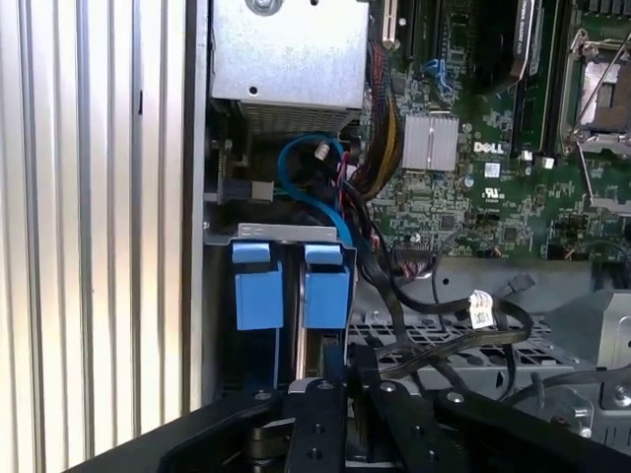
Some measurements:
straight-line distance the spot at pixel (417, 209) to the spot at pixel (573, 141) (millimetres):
143
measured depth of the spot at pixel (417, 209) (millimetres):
320
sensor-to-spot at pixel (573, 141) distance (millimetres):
322
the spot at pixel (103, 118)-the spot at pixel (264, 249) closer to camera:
spot at pixel (264, 249)
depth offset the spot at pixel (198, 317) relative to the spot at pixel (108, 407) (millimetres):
-171
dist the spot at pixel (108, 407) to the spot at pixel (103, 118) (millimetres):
243
